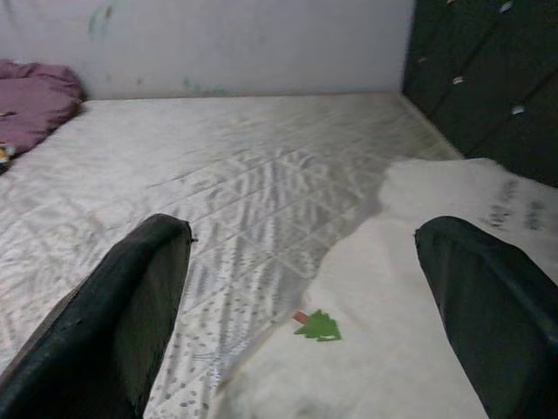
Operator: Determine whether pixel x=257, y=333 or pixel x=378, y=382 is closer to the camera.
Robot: pixel x=378, y=382
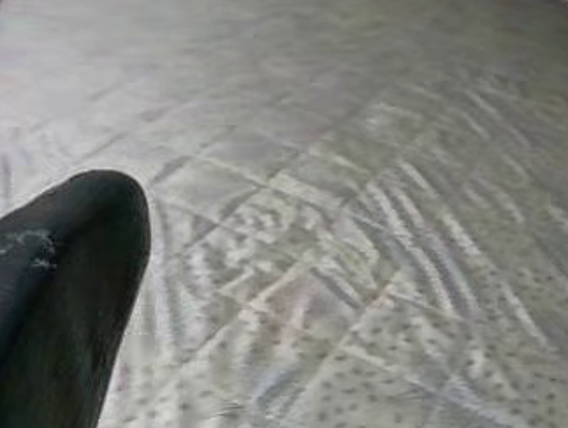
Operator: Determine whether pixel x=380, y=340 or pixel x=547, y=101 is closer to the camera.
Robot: pixel x=380, y=340
